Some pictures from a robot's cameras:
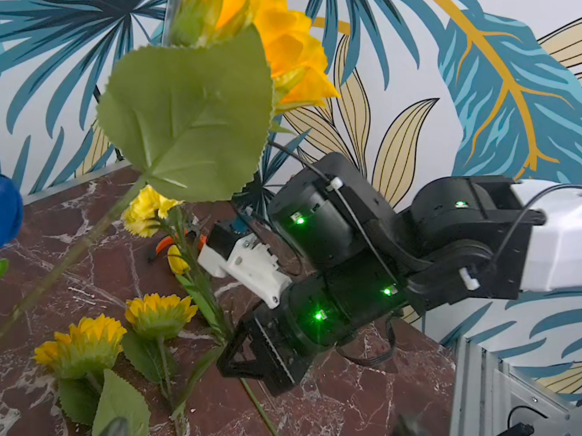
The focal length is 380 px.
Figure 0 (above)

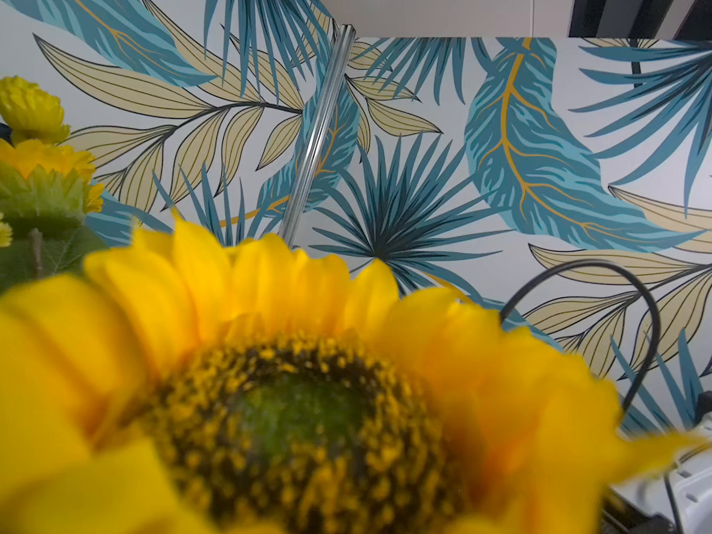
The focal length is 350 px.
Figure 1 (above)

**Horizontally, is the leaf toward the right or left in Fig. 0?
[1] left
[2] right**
[1] left

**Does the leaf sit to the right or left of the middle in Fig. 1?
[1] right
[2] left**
[2] left

